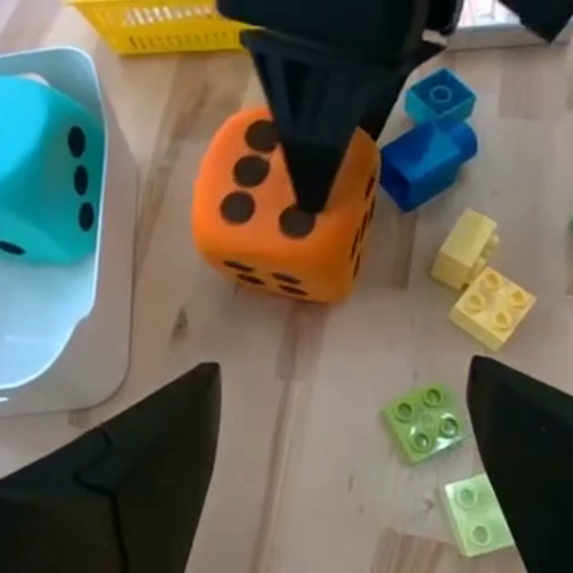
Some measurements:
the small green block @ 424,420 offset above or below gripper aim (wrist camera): 0.089 m down
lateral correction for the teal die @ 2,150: left
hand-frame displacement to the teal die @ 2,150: 0.160 m left / 0.034 m up / 0.168 m forward
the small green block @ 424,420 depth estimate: 0.251 m
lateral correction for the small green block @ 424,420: right
